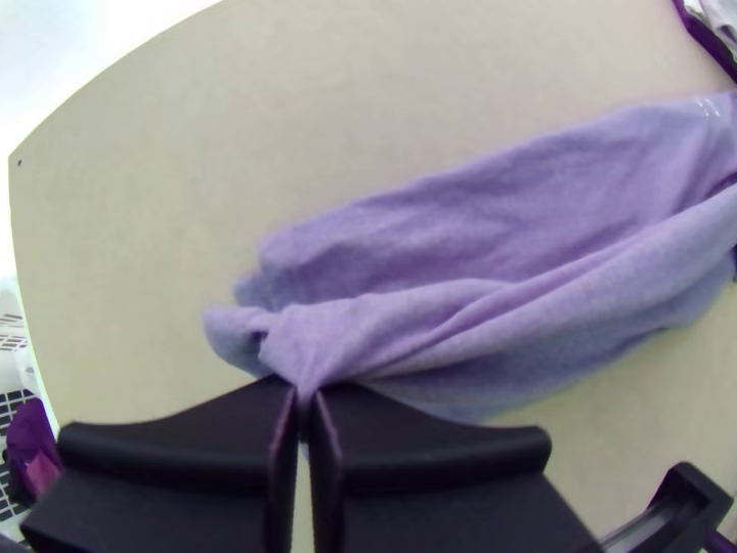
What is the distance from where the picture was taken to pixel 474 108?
21.0 centimetres

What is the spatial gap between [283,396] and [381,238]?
12.9cm

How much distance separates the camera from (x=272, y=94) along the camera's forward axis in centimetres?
21.0

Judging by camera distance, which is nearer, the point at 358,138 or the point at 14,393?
the point at 358,138

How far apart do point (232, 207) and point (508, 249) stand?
16.9 centimetres

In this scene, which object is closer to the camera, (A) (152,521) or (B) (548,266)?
(A) (152,521)

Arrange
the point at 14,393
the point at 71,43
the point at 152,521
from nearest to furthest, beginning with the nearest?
the point at 152,521 < the point at 71,43 < the point at 14,393

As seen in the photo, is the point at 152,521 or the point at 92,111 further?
the point at 92,111

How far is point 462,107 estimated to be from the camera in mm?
210

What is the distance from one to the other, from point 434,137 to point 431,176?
3.0 centimetres

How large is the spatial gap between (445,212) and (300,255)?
86mm

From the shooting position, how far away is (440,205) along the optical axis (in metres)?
0.20

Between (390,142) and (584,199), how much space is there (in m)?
0.14

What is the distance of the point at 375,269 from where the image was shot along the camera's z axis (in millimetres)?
190

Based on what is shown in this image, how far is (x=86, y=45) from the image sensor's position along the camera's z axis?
19.9 cm

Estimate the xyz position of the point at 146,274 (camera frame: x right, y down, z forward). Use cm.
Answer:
(-14.7, -0.2, 20.2)

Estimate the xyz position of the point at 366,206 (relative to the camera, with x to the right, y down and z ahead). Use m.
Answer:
(0.000, -0.040, 0.198)

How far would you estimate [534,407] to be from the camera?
200 millimetres

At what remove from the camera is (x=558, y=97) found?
21.2 centimetres

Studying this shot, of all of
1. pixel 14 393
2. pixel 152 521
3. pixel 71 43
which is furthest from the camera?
pixel 14 393

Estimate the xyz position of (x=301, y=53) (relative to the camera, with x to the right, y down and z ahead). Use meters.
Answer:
(-0.040, -0.158, 0.212)

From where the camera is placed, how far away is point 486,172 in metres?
0.20

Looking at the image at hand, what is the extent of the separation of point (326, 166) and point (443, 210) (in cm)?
7.5
